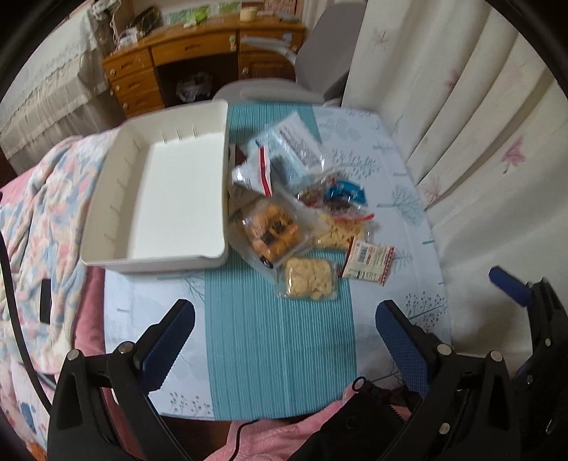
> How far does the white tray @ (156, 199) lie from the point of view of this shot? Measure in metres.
0.400 metres
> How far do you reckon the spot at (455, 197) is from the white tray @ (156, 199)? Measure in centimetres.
61.4 centimetres
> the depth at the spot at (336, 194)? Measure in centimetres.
40.8 centimetres
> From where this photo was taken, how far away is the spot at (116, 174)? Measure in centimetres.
35.4 centimetres
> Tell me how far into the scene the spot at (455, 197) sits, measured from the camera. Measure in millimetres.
330 millimetres
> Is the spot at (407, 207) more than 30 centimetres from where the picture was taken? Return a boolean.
true
